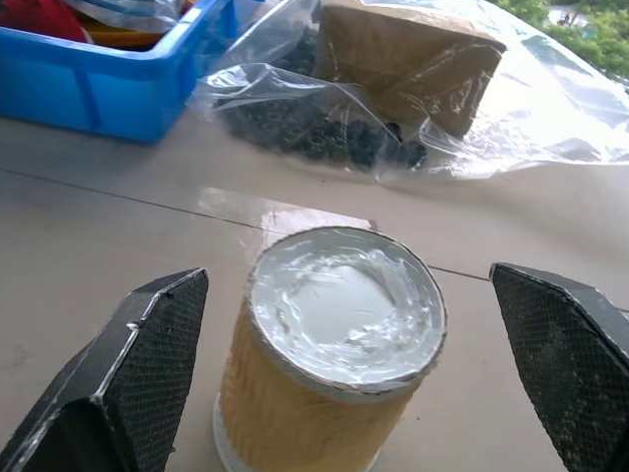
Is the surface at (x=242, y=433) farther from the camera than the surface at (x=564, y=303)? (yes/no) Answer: Yes
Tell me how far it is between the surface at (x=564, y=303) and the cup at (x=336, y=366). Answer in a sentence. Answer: The estimated distance from the cup at (x=336, y=366) to the surface at (x=564, y=303) is 4.7 cm.
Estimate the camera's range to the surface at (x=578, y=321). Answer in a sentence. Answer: The surface at (x=578, y=321) is at a depth of 6.8 cm.
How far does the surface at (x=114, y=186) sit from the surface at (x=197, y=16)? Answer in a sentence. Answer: The actual distance between the surface at (x=197, y=16) and the surface at (x=114, y=186) is close to 11.4 cm.
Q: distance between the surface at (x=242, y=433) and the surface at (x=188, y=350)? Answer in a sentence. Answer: Taking depth into account, the surface at (x=242, y=433) and the surface at (x=188, y=350) are 4.8 cm apart.
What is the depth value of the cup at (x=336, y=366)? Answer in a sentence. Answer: The distance between the lens and the cup at (x=336, y=366) is 8.8 cm.
